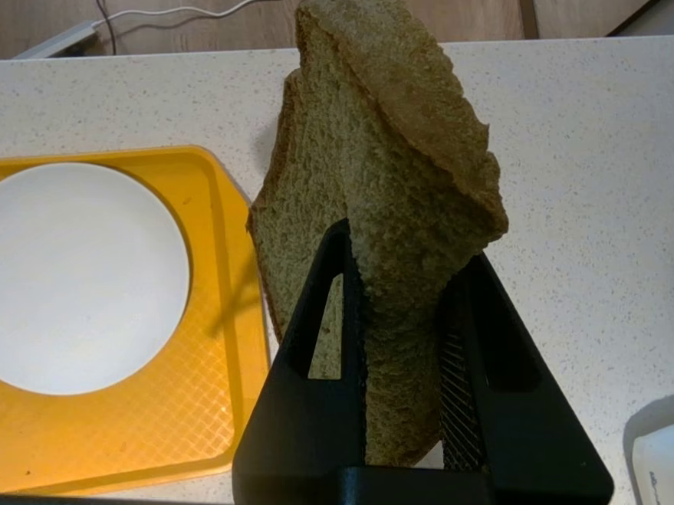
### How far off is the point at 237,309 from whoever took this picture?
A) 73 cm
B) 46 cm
B

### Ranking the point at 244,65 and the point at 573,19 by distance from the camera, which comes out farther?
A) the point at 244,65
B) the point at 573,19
B

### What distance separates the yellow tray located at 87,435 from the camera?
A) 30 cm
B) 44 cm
B

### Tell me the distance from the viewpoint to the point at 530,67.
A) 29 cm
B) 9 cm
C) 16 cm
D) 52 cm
D

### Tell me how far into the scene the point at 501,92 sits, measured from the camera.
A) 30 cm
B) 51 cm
B

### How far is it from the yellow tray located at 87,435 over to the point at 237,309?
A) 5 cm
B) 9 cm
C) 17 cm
C

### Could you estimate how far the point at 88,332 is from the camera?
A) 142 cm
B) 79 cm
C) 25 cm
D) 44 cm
D

